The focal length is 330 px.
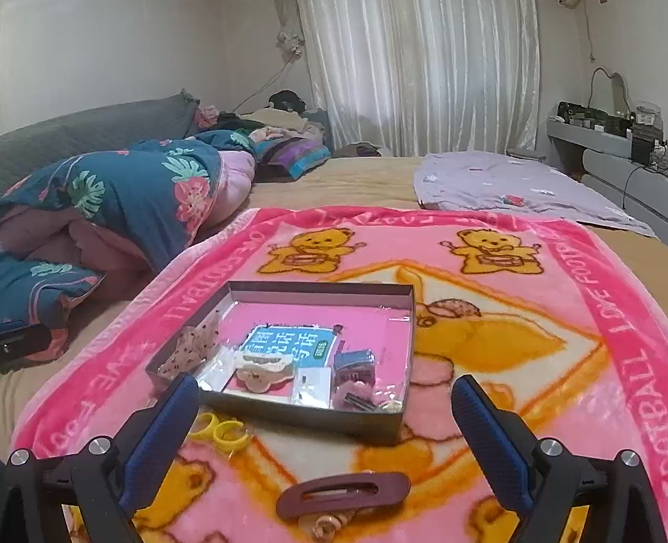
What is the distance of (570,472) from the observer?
5.3 centimetres

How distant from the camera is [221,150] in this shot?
1.125 m

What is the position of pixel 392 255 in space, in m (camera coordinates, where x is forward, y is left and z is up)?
(0.618, -0.113, 0.030)

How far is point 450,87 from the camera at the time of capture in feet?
7.492

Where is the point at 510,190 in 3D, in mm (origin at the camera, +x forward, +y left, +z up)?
(918, -569, 267)

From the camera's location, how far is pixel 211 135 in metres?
1.119

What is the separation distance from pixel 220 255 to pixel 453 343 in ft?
1.749

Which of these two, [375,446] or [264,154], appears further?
[264,154]

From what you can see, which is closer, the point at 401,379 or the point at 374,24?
the point at 401,379

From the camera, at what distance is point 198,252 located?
0.682m

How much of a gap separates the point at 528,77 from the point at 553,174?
5.462 ft

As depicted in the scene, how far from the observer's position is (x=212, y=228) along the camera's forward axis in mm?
904

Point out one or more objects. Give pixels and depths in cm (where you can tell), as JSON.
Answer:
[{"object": "pink bear blanket", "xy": [646, 365]}, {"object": "maroon hair clip", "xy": [343, 491], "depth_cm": 21.1}, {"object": "shallow tray", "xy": [329, 420], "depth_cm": 27.7}]

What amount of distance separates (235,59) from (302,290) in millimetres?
2998

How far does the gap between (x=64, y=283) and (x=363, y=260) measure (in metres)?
0.595

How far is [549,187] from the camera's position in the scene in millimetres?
974

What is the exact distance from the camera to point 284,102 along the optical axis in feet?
8.379

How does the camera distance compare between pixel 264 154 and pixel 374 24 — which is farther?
pixel 374 24
